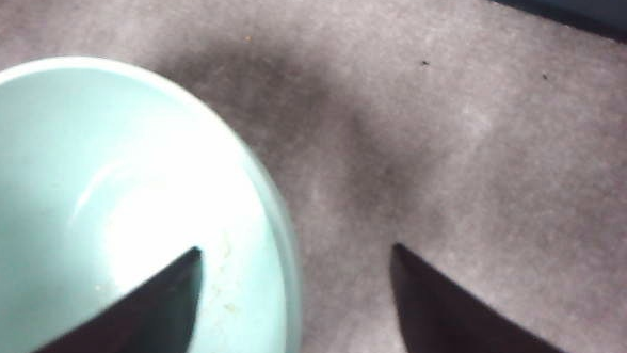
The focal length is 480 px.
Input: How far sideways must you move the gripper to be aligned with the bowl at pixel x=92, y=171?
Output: Left: 68 mm
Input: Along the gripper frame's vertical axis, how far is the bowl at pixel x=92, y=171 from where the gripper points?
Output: Up: 6 mm
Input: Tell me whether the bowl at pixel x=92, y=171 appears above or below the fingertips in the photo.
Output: Above
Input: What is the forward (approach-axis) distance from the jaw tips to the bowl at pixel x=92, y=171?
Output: 43 mm
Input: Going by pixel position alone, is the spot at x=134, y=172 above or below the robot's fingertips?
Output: Above
